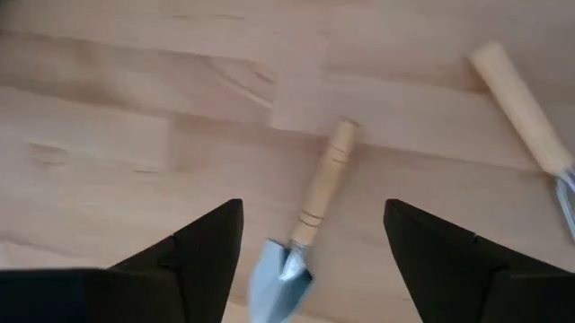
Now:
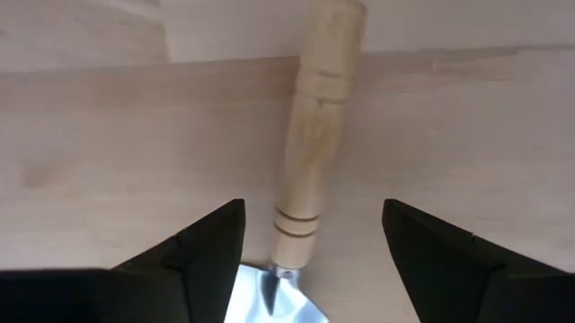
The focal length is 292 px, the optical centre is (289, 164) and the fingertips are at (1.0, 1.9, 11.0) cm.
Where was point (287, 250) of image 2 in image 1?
[301, 232]
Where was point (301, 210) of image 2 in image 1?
[314, 211]
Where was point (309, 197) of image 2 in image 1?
[320, 205]
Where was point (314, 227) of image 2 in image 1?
[319, 223]
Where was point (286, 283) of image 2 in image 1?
[294, 254]
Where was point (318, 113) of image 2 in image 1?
[331, 165]
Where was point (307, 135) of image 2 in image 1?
[326, 174]
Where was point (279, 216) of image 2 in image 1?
[301, 212]
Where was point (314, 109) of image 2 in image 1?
[330, 162]
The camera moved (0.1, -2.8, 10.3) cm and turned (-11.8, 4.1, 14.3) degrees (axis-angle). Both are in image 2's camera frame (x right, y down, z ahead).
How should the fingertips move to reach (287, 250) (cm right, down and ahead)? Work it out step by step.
In image 1: (301, 232)
Lens distortion: small
Corrected for the turn = (301, 232) rotated by (11.8, -4.1, -14.3) degrees = (289, 169)
Shift in y = 169 - 250 = -81 px
Pixels from centre = 169 - 164 = 5 px
Depth = (focal length * move down - pixels from centre * move ahead) / shift = (292 * (-2.8) - 5 * 10.3) / (-81) = (-817.6 - 51.5) / (-81) = -869.1 / (-81) = 10.7 cm
Right of the camera = (x - centre x) * depth / focal length = (287 - 289) * 10.7 / 292 = -0.1 cm
Down from the camera = (y - centre y) * depth / focal length = (250 - 164) * 10.7 / 292 = 3.2 cm
From the fingertips = (right, down, depth) - fingertips = (-0.1, 3.2, 10.7) - (1.0, 1.9, 11.0) = (-1.1, 1.3, -0.3) cm
If I closed now, would that point be between the fingertips? maybe
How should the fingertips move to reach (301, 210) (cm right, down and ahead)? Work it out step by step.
In image 1: (314, 211)
Lens distortion: small
Corrected for the turn = (314, 211) rotated by (11.8, -4.1, -14.3) degrees = (296, 146)
Shift in y = 146 - 210 = -64 px
Pixels from centre = 146 - 164 = -18 px
Depth = (focal length * move down - pixels from centre * move ahead) / shift = (292 * (-2.8) - (-18) * 10.3) / (-64) = (-817.6 - (-185.4)) / (-64) = -632.2 / (-64) = 9.9 cm
Right of the camera = (x - centre x) * depth / focal length = (301 - 289) * 9.9 / 292 = 0.4 cm
Down from the camera = (y - centre y) * depth / focal length = (210 - 164) * 9.9 / 292 = 1.6 cm
From the fingertips = (right, down, depth) - fingertips = (0.4, 1.6, 9.9) - (1.0, 1.9, 11.0) = (-0.6, -0.3, -1.1) cm
If I closed now, would that point be between the fingertips? yes
